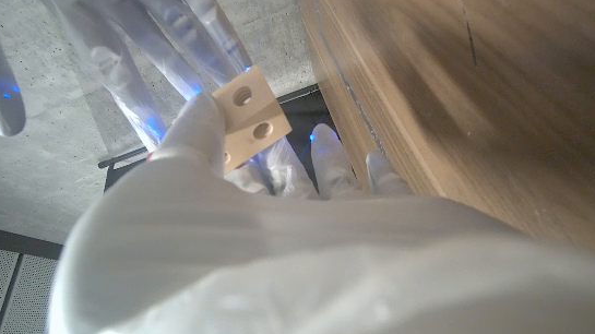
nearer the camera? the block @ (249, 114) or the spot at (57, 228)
The block @ (249, 114).
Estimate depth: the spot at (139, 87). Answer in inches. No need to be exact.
Roughly 7in.
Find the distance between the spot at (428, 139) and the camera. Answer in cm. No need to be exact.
Roughly 21cm.
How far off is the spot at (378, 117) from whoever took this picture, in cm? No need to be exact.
Roughly 32cm.
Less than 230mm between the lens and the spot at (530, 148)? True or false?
True.
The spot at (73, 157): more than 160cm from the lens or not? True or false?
False.
